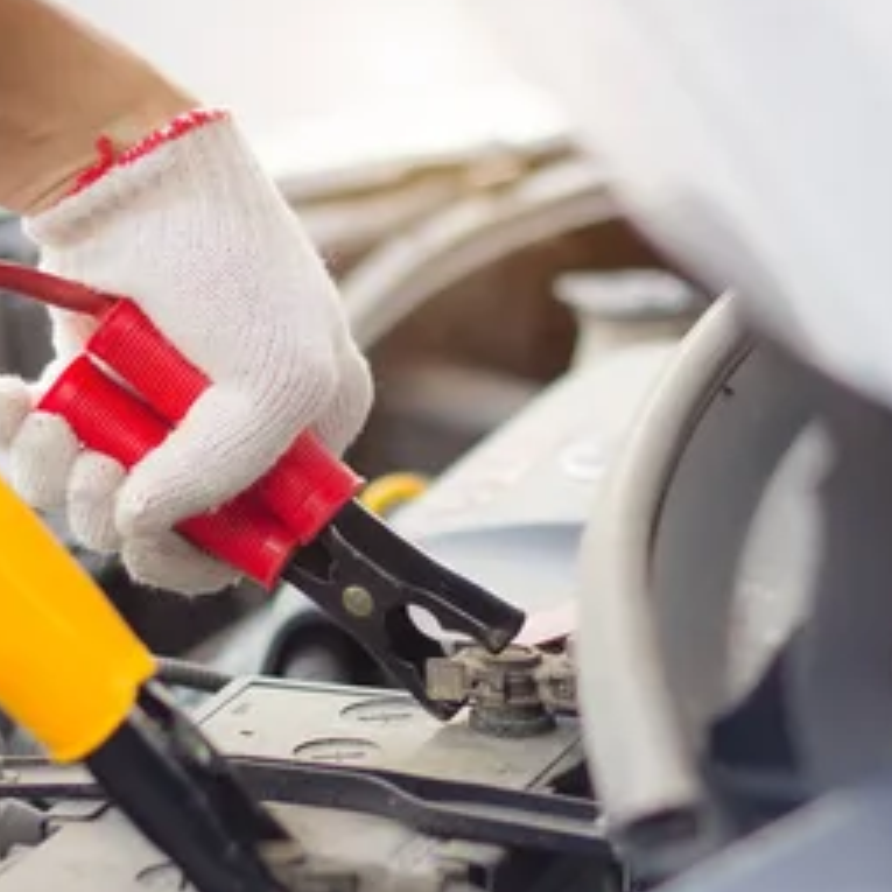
measured depth of the white knitted glove: 0.988 metres.
the spot at pixel (176, 323) observed depth: 0.993 metres.
the spot at pixel (848, 715) distance from viewpoint: 0.781 metres.
the spot at pixel (844, 19) distance from viewpoint: 0.756 metres.
